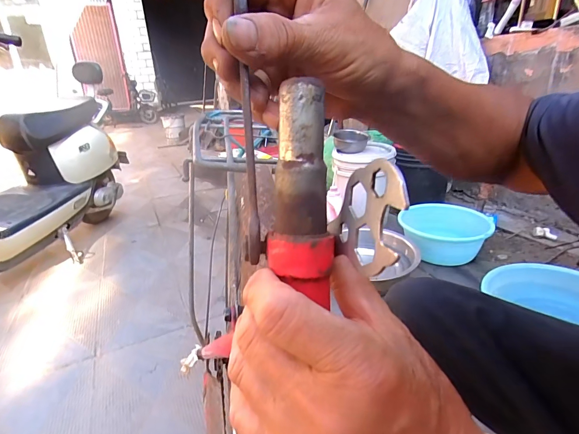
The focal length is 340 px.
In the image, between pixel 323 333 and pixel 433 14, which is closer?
pixel 323 333

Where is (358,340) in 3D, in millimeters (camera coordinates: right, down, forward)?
(27, 48, 132)

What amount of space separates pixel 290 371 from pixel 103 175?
1.920 meters

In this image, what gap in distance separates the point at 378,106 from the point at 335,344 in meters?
0.162

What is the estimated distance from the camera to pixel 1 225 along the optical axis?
1167mm

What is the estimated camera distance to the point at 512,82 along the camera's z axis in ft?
4.876

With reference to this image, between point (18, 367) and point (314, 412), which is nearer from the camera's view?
point (314, 412)

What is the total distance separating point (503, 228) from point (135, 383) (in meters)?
1.556

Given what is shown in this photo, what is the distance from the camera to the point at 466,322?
1.346ft

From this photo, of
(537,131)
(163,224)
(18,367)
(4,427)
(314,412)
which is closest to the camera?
(314,412)

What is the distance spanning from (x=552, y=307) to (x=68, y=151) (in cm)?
190.2

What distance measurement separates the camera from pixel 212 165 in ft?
0.983

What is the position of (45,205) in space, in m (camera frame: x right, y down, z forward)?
(-1.017, -0.047, 1.356)

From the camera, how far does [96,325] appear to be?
113.9 cm

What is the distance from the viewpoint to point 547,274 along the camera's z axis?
1037 millimetres

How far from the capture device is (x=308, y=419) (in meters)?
0.130

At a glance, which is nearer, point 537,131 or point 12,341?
point 537,131

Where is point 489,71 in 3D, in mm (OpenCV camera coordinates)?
(898, -656, 1538)

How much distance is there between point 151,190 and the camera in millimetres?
2656

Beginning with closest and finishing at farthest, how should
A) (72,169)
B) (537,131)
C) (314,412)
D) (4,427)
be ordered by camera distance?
(314,412), (537,131), (4,427), (72,169)

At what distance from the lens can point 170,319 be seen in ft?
3.814

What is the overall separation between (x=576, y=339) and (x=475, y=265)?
39.71 inches

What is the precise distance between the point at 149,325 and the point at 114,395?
26.1cm
